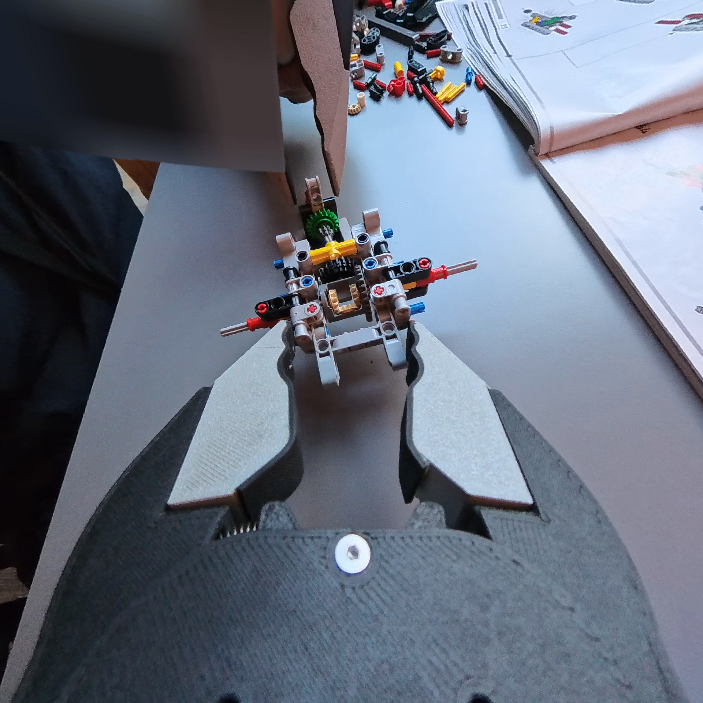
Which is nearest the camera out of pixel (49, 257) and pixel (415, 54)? pixel (49, 257)
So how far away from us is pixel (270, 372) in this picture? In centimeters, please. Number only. 9.8
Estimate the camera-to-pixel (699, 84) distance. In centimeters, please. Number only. 18.5
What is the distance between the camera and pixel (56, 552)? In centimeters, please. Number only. 16.4
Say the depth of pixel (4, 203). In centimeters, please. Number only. 19.0
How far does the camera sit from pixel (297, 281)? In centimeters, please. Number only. 14.5
